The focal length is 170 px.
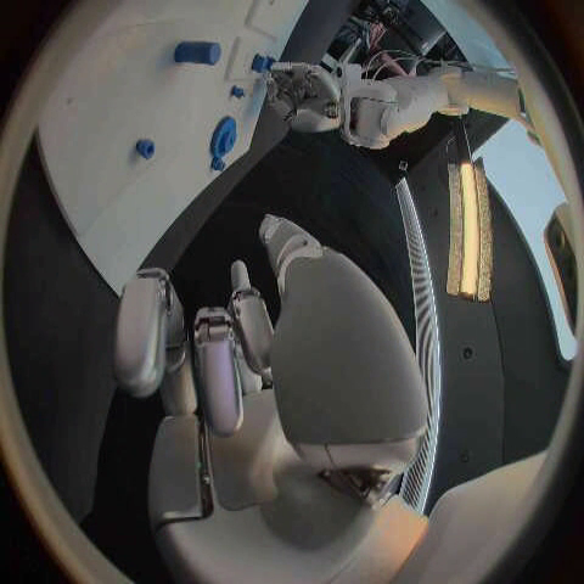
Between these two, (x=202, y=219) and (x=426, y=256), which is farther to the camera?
(x=426, y=256)

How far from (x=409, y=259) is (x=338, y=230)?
128.0 cm

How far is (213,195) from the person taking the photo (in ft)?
1.11

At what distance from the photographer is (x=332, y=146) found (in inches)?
66.54

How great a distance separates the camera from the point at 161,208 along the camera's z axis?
0.573 feet

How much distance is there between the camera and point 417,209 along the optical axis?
1925 millimetres

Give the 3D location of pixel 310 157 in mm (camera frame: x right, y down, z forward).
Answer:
(223, -1013, 1351)

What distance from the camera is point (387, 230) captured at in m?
1.66

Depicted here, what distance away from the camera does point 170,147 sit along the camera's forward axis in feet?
0.44

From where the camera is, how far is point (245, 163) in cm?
42.1

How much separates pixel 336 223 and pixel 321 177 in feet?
1.36

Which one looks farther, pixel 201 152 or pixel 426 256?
pixel 426 256

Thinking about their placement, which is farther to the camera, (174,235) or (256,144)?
(256,144)

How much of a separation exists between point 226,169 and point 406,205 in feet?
9.58

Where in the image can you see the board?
(97, 207)

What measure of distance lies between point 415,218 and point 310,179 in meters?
1.80

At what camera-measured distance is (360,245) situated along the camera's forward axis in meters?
1.29

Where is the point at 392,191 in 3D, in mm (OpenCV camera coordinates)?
(1826, -1389, 2314)
